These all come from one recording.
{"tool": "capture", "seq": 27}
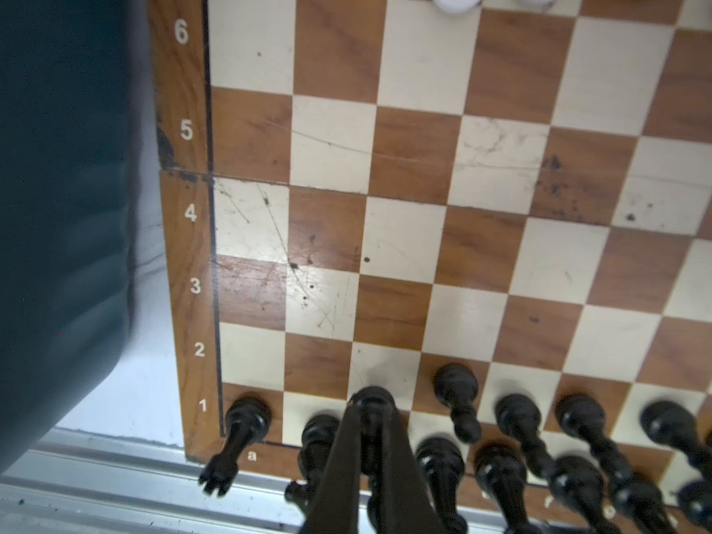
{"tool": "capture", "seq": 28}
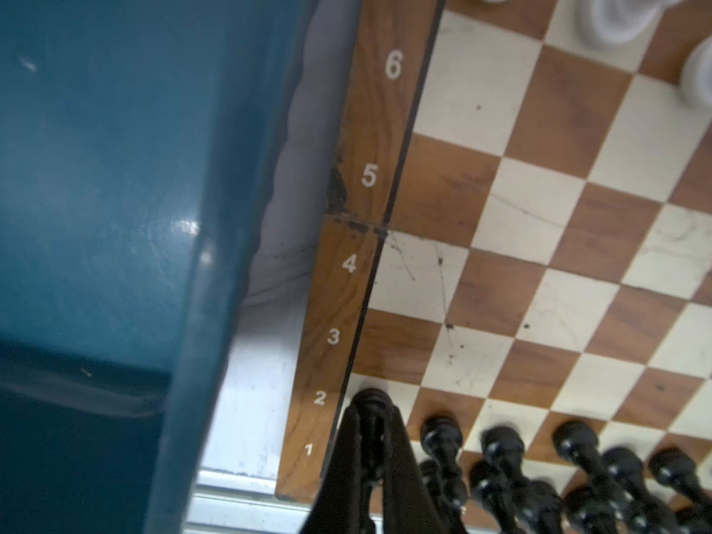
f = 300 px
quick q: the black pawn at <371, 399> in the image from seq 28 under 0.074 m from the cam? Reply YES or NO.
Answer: NO.
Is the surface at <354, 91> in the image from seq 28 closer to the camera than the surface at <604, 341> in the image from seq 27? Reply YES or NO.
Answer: YES.
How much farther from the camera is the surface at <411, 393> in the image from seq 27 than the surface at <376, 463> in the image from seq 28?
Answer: 0.021 m.
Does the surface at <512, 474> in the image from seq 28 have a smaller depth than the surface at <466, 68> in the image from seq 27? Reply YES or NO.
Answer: NO.
